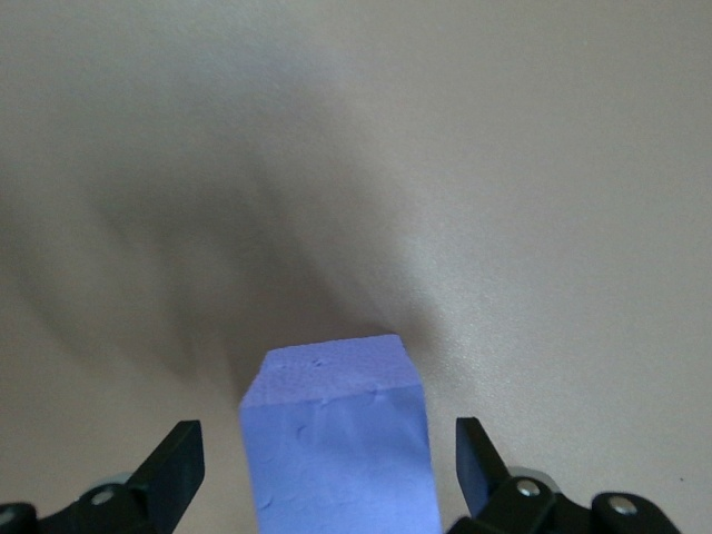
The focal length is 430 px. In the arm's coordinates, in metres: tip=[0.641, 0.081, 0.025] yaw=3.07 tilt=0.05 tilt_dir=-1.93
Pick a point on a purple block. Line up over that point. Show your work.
Purple block: pixel (332, 412)
Where the gripper would land: (330, 425)
Offset right in the image ~ 0.003 m
Offset up in the image ~ 0.019 m
Image right, in the arm's axes = (cos(yaw), sin(yaw)) = (cos(3.07), sin(3.07)) = (-0.997, 0.072)
Image up, in the arm's axes = (-sin(yaw), cos(yaw)) = (-0.072, -0.997)
Move = offset right * image right + offset up * image up = 0.003 * (-0.997, 0.072) + 0.019 * (-0.072, -0.997) = (-0.004, -0.019) m
Target = tip + move = (0.641, 0.081) + (-0.004, -0.019) = (0.637, 0.062) m
Distance to move = sqrt((-0.004)**2 + (-0.019)**2) = 0.019 m
Lined up before moving (within 0.02 m)? 0.019 < 0.02, so yes
